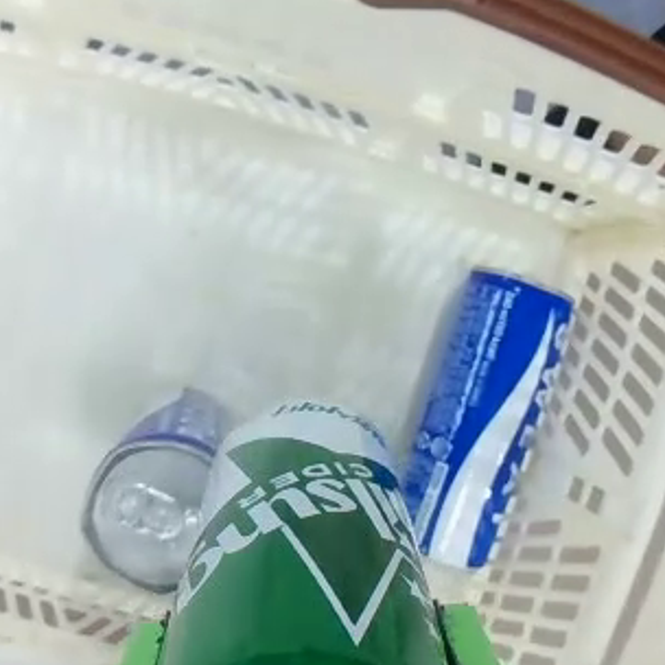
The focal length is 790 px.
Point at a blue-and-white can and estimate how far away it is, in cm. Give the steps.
Position in the image: (488, 421)
Edge pixels: (432, 555), (523, 283)
Apparent size = sqrt((523 - 432)^2 + (555 - 283)^2) = 287 px
Physical size: about 12.6 cm
Depth = focal length * physical size / apparent size = 790 * 12.6 / 287 = 34.7 cm
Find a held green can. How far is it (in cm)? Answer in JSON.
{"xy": [300, 609], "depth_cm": 11.9}
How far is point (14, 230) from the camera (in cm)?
35.6
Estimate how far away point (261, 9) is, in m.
0.211
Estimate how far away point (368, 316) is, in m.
0.372
